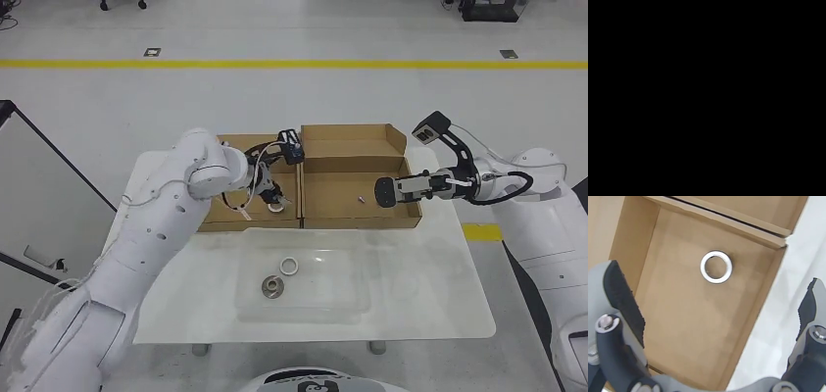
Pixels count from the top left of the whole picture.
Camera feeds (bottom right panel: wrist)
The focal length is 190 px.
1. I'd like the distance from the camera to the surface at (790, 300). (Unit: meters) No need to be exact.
~0.28 m.
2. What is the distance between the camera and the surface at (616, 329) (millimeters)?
~81 mm.
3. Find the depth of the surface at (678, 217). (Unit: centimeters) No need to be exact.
~30 cm.
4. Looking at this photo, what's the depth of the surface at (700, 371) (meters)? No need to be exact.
~0.35 m.
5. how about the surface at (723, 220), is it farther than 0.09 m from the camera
Yes.
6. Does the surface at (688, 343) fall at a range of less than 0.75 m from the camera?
Yes.
